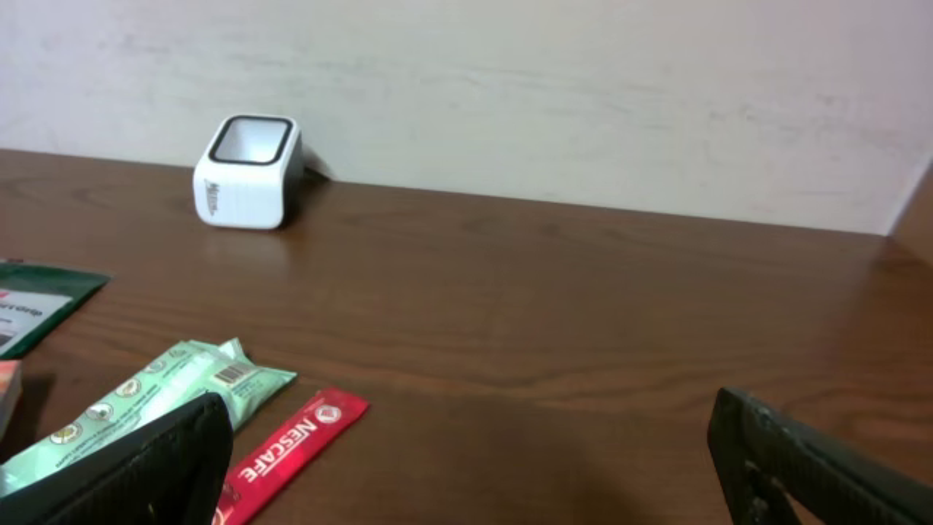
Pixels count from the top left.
What is the remaining forward travel for the fingers to reach the red packet at pixel <257, 479>?
[a] 10.4 cm
[b] 18.6 cm
Answer:
[a]
The gripper needs to line up with the red packet at pixel <257, 479>; what side-to-side move does that take?
[a] left by 10.8 cm
[b] right by 10.8 cm
Answer:
[a]
